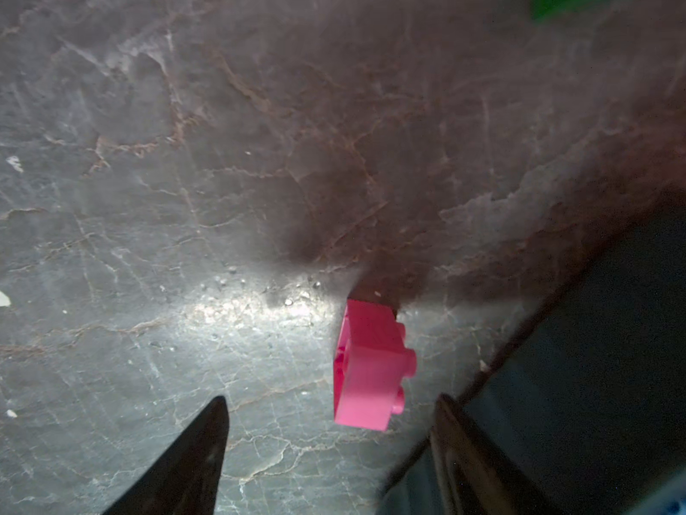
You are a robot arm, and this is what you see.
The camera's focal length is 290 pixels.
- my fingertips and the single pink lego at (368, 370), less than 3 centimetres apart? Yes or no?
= yes
